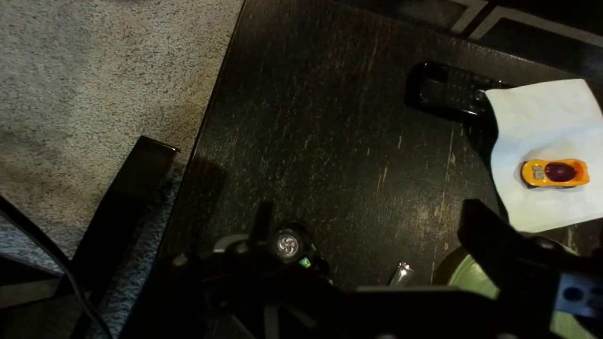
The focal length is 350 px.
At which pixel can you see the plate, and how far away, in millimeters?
(471,278), 344 millimeters

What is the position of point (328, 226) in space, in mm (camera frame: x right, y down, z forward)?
(25, 54, 346)

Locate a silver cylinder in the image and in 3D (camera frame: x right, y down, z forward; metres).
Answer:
(402,274), at (0.097, 0.102, 0.344)

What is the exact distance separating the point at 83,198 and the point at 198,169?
19.44 inches

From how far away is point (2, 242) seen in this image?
0.662 meters

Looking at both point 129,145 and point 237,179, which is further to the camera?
point 129,145

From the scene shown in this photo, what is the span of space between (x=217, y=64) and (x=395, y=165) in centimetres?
56.6

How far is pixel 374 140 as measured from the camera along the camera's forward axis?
0.372 meters

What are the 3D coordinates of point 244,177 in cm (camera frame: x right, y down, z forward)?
(-6.0, 0.5, 34.5)

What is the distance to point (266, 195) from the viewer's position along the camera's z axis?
13.56 inches

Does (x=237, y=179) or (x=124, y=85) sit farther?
(x=124, y=85)

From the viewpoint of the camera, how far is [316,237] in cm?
34.2

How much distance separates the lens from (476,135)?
0.388m

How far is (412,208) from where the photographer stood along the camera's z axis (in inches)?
14.22

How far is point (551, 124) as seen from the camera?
38.3 cm

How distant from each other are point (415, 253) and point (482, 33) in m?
0.736

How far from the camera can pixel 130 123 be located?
2.412 feet

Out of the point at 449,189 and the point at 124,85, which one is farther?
the point at 124,85

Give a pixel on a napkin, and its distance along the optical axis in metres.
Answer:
(541, 123), 0.380 metres

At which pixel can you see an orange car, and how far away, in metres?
[556, 173], 0.365 metres

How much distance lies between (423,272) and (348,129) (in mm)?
166
